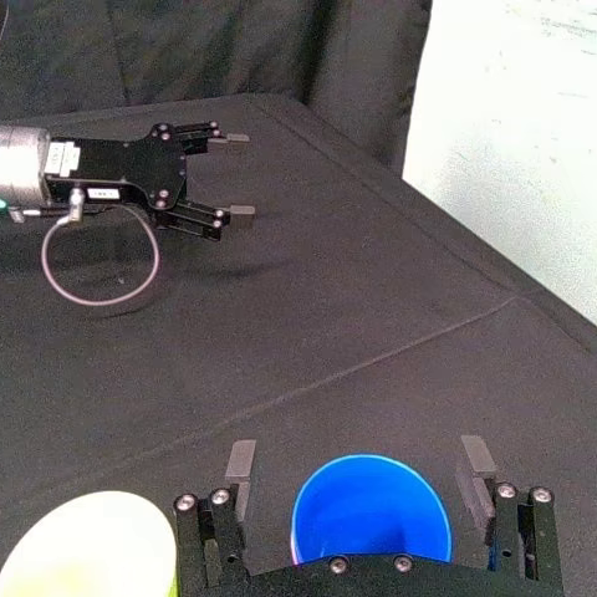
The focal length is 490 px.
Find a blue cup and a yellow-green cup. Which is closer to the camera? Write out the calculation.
Blue cup: pixel (365, 504), depth ≈ 24.3 cm
Yellow-green cup: pixel (105, 544), depth ≈ 20.1 cm
Compare the depths: 20.1 < 24.3
Closer: yellow-green cup
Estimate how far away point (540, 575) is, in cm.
13.4
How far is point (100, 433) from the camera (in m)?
0.320
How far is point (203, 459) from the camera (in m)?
0.311
